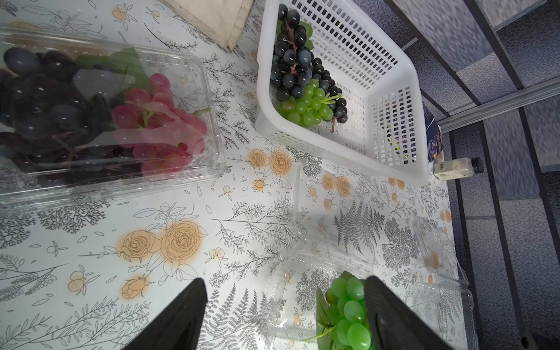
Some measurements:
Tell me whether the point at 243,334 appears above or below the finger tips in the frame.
below
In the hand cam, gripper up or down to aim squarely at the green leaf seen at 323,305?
down
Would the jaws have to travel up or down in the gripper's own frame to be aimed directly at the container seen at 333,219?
down
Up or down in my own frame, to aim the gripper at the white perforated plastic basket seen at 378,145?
down
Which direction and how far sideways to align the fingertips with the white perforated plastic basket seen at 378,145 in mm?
right: 209 millimeters
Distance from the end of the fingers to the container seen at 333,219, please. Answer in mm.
280 millimeters
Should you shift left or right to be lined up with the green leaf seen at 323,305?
right
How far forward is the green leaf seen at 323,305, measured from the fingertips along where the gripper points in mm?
79 millimeters
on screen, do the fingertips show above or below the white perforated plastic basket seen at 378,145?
below
